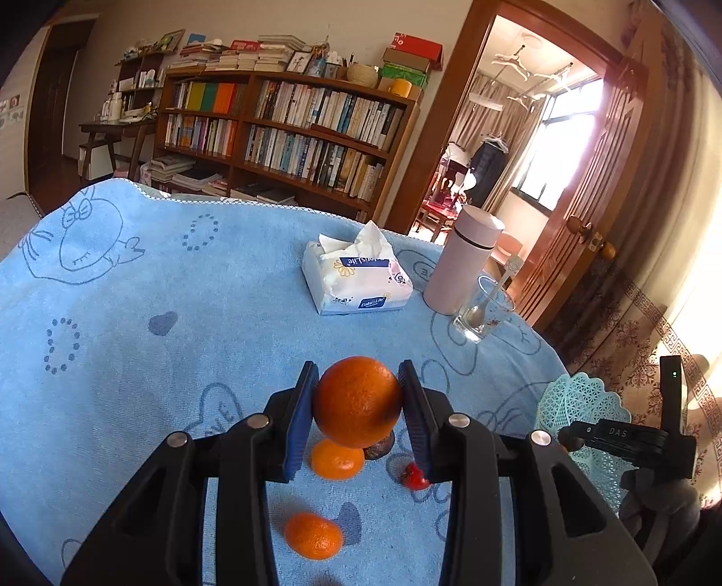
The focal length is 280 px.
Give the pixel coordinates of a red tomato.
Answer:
[414,478]

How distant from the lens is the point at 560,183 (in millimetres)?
2544

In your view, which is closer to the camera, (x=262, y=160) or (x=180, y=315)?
(x=180, y=315)

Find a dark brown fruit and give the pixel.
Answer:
[381,449]

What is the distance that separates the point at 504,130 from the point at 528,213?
1.92m

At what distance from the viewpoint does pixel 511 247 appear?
275.1 centimetres

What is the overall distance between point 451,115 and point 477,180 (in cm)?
341.6

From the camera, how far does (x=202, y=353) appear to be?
22.7 centimetres

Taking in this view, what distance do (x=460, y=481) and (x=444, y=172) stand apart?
3163 mm

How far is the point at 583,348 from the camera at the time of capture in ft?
2.43

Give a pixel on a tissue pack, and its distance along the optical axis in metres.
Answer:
[354,280], 0.322 metres

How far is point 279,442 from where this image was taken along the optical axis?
0.07 m

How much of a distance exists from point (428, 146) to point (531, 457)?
140.5cm

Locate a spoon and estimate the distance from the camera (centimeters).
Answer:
(483, 311), 36.5 centimeters

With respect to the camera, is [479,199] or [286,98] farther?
[479,199]

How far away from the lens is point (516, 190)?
3.59 metres

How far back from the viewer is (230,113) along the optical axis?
1.19m

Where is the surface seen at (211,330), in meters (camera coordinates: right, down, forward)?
(-0.146, 0.033, 0.249)

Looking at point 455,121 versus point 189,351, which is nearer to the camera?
point 189,351

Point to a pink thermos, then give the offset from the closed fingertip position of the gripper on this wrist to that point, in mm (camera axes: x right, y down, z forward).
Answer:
(462, 259), offset (140, -85, 223)

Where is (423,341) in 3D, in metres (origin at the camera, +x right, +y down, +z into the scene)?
(0.082, 0.056, 0.346)

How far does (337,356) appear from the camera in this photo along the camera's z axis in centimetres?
28.4
